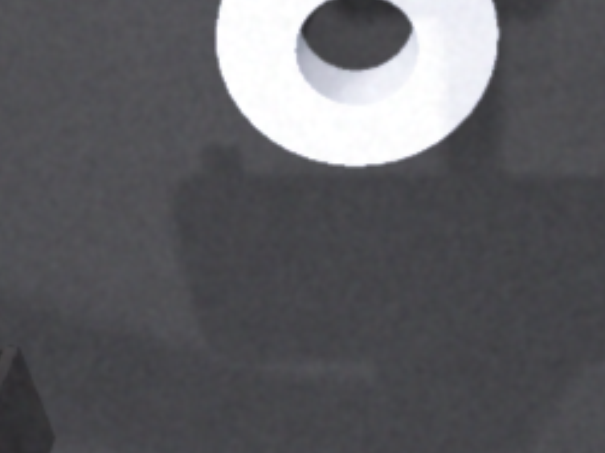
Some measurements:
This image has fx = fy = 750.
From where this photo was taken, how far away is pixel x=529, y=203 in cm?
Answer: Pixel x=529, y=203 lies at roughly 24.5 cm from the camera.
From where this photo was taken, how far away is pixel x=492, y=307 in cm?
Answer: Pixel x=492, y=307 lies at roughly 27.9 cm from the camera.
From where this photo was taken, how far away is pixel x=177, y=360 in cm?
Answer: Pixel x=177, y=360 lies at roughly 30.8 cm from the camera.
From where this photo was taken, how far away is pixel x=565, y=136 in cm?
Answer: Pixel x=565, y=136 lies at roughly 22.7 cm from the camera.
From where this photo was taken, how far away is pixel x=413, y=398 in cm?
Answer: Pixel x=413, y=398 lies at roughly 31.8 cm from the camera.
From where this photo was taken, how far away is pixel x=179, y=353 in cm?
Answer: Pixel x=179, y=353 lies at roughly 30.5 cm from the camera.
